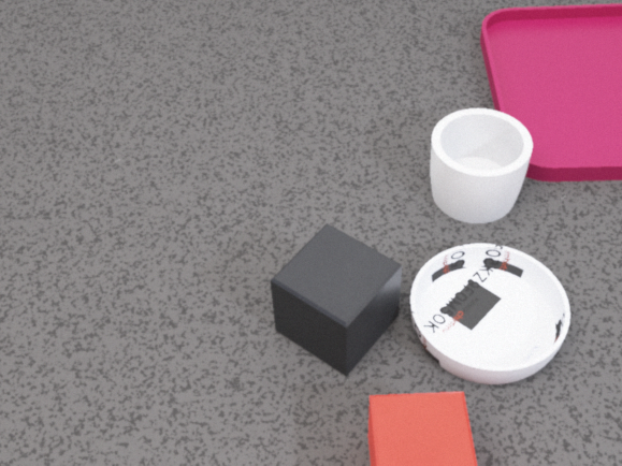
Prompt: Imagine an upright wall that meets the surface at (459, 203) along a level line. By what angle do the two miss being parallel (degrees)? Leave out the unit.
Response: 5

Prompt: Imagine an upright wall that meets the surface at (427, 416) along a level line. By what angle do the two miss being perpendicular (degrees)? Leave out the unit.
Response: 0

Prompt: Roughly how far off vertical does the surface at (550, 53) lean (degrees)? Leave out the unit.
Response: 90

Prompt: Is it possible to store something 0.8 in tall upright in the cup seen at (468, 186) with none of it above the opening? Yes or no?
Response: Yes.

